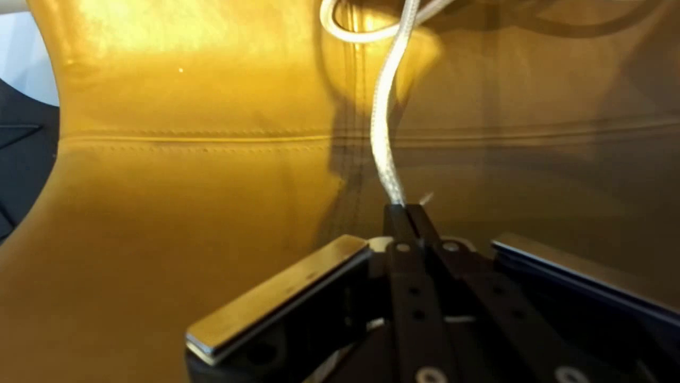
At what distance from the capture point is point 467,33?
0.221 m

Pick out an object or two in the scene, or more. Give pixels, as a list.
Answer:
- white cable [382, 122]

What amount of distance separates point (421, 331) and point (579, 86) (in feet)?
0.640

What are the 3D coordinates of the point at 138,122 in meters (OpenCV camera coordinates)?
(-0.136, -0.047, 0.265)

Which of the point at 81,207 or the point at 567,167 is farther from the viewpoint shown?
the point at 81,207

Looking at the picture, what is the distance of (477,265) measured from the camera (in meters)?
0.115

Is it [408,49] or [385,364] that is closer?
[385,364]

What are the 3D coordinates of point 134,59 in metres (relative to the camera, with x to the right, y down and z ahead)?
(-0.137, -0.088, 0.260)

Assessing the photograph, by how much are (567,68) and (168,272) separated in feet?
0.781

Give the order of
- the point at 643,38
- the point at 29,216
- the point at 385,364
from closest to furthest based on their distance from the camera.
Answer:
1. the point at 385,364
2. the point at 643,38
3. the point at 29,216

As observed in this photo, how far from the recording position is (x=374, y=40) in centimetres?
23.4

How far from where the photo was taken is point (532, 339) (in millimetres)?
78

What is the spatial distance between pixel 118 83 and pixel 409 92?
0.194m

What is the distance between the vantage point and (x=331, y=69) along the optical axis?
0.807 feet

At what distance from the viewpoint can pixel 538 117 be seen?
0.726 feet

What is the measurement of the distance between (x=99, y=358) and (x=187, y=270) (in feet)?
0.170

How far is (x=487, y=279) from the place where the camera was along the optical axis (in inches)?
3.95

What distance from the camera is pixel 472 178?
0.220 m
